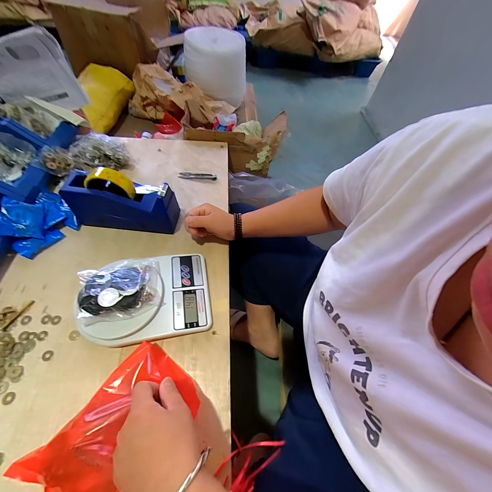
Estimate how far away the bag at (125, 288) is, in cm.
37.6
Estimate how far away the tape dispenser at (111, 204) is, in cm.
45.9
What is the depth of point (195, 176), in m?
0.60
